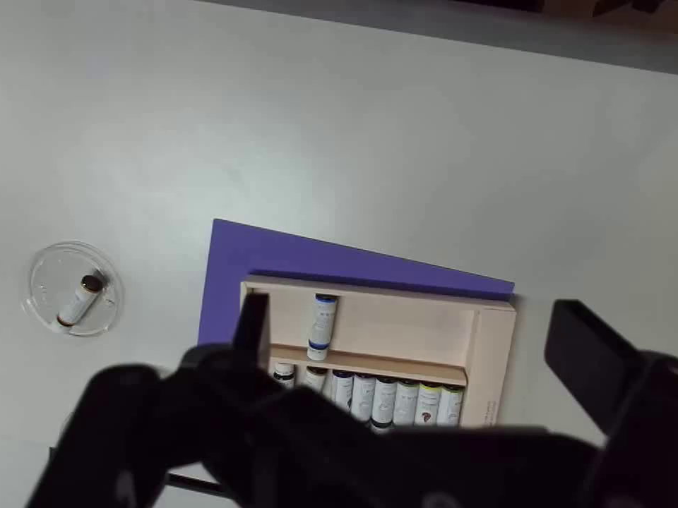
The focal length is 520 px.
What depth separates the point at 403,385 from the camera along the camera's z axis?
572mm

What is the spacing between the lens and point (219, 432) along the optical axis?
0.12m

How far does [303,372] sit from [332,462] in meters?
0.52

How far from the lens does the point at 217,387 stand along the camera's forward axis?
0.346ft

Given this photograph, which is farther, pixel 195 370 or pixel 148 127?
pixel 148 127

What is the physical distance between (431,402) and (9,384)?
0.52 m

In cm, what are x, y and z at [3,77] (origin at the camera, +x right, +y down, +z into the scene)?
(-35.2, -18.5, 52.8)

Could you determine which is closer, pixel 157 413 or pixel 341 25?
pixel 157 413

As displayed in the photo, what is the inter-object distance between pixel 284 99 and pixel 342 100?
5.9cm

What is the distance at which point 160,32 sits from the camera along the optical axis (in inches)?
19.93

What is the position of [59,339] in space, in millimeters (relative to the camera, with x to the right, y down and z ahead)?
(-339, 103, 614)

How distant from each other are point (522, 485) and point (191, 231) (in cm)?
51.9

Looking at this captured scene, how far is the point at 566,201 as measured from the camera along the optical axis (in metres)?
0.53

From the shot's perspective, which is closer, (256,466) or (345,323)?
(256,466)

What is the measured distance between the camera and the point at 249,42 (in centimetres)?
50.4

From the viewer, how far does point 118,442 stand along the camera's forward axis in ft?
0.29

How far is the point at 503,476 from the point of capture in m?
0.09

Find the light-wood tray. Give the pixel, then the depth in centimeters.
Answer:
(492,352), 54.9 centimeters
